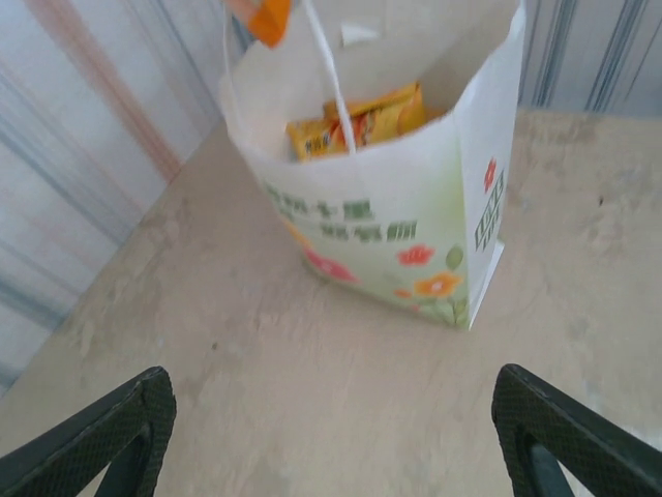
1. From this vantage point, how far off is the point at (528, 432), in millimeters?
About 84 mm.
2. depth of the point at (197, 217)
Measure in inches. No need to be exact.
About 23 in.
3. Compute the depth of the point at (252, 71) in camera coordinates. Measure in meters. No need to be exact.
Looks like 0.31 m.
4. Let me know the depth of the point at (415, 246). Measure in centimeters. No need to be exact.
I'd estimate 29 cm.
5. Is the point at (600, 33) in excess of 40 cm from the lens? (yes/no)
Yes
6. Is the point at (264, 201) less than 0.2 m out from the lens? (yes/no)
No
